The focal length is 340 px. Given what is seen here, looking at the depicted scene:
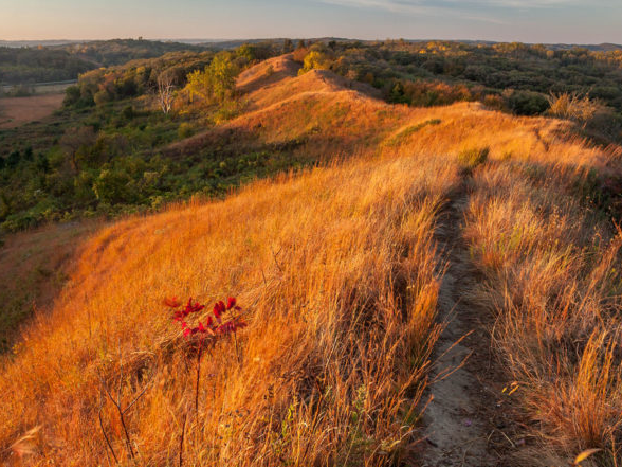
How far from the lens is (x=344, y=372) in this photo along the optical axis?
7.12ft

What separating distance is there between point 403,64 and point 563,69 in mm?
25038

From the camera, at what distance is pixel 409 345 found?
240 centimetres

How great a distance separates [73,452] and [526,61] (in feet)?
264

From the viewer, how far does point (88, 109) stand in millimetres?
65261

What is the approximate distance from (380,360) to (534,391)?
89 cm

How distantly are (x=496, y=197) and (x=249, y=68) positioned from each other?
176 ft

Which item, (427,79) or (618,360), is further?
(427,79)

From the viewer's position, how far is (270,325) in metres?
2.38

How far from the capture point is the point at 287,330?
2341mm

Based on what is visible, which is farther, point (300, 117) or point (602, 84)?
point (602, 84)

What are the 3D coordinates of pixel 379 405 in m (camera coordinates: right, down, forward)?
(0.38, 0.96, 1.90)

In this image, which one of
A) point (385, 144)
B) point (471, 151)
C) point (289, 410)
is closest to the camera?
point (289, 410)

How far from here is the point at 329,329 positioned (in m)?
2.31

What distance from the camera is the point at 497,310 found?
287cm

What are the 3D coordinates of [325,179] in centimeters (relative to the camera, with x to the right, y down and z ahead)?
(30, -112, 718)

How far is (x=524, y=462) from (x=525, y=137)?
10.7 meters

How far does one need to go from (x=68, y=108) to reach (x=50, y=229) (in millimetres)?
67824

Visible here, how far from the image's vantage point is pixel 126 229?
11.4 metres

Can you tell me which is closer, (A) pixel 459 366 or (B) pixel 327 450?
(B) pixel 327 450

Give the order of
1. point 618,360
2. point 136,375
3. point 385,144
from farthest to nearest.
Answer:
point 385,144
point 136,375
point 618,360

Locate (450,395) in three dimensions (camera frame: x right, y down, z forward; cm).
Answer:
(88, 103, 217)

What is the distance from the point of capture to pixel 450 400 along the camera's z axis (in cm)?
213
